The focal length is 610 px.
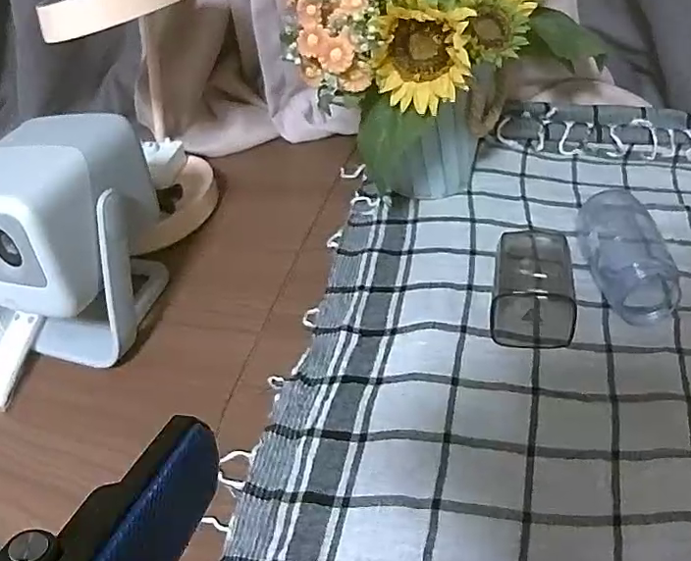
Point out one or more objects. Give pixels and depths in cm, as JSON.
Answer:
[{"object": "checked cloth", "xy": [472, 544], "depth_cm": 34.5}]

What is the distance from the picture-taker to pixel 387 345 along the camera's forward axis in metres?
0.486

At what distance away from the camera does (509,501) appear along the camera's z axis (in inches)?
14.30

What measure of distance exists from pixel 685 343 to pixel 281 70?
1.880 feet

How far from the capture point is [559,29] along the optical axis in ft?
1.861

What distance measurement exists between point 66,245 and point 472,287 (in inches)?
13.54

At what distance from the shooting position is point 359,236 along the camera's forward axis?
1.990 feet

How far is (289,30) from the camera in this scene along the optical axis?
48.8 centimetres

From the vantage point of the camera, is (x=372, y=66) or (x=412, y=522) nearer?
(x=412, y=522)

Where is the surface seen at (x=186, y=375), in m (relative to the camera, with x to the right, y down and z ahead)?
(-0.137, 0.080, 0.498)

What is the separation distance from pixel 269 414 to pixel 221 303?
14.8cm

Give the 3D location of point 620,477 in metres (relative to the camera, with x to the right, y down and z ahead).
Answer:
(0.179, 0.136, 0.360)

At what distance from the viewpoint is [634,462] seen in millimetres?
366

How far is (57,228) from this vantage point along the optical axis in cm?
41.7

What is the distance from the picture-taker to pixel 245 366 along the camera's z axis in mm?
499

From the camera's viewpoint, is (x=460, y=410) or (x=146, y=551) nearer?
(x=146, y=551)

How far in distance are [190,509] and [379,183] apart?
1.535 feet

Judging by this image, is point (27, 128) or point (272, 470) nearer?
point (272, 470)
